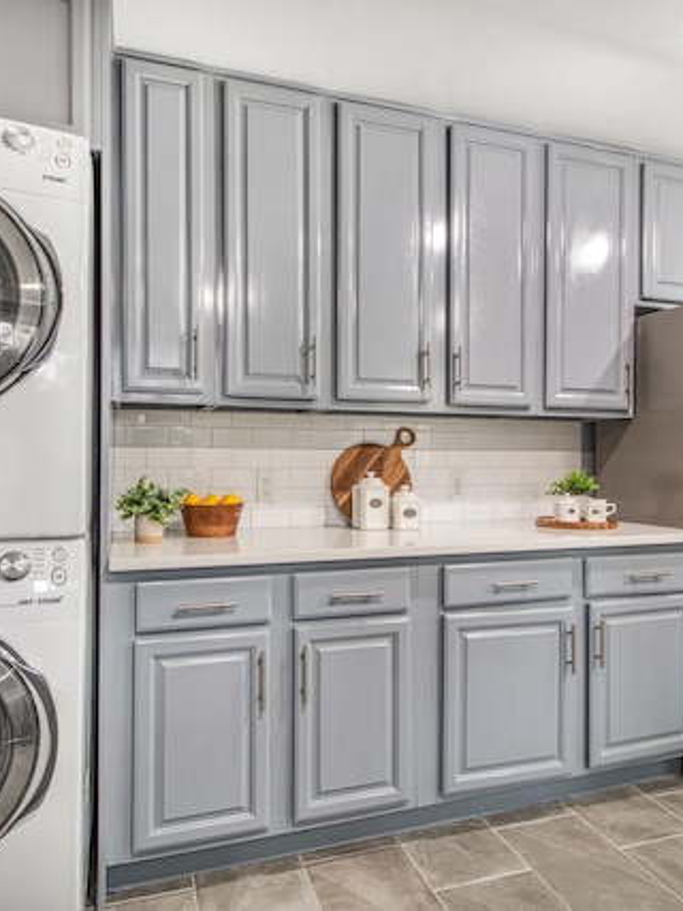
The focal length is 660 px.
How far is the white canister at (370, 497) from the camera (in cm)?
251.4
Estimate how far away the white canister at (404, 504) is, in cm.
254.1
